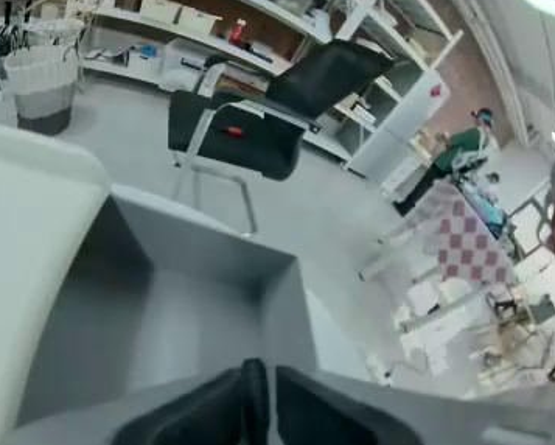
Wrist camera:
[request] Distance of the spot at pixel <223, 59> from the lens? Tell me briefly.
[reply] Around 94 centimetres.
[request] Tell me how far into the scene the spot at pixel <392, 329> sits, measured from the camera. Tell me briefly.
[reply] The spot at pixel <392, 329> sits about 135 centimetres away.
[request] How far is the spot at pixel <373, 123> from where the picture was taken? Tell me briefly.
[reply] I'd say 246 centimetres.
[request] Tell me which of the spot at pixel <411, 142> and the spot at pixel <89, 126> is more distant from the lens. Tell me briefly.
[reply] I'd go with the spot at pixel <411, 142>.
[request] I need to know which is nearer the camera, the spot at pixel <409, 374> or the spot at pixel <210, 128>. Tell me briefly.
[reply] Pretty sure it's the spot at pixel <210, 128>.
